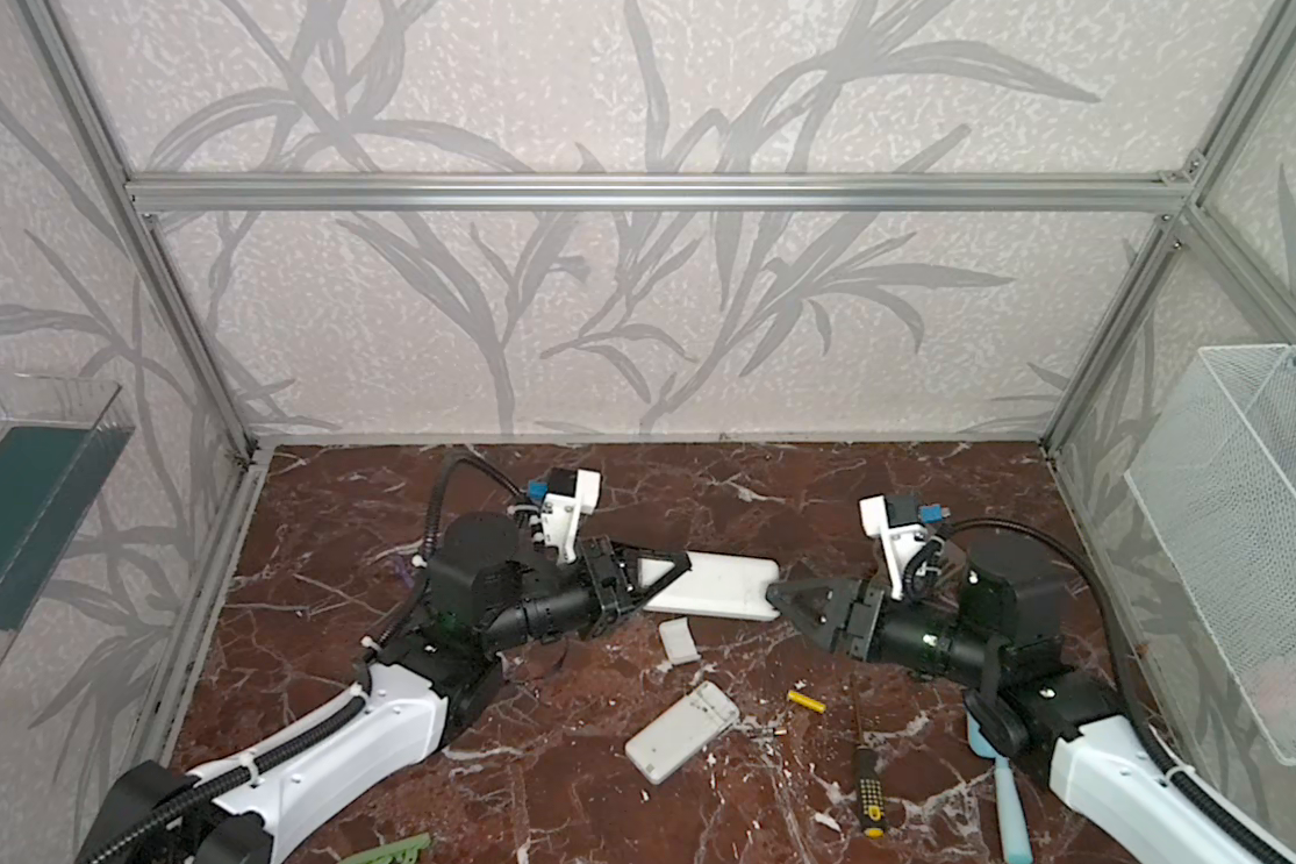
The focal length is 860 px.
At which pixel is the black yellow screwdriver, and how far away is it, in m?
(870, 762), 0.937 m
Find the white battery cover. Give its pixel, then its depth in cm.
(678, 638), 103.7 cm
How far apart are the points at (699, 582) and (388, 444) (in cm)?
65.8
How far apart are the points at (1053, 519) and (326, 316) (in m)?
1.02
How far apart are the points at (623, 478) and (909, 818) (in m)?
0.57
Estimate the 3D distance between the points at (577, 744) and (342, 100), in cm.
74.1
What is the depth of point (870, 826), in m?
0.87
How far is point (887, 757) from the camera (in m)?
0.94
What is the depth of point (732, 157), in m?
0.97
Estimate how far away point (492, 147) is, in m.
0.95
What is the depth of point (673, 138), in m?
0.95
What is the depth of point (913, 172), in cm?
98.5
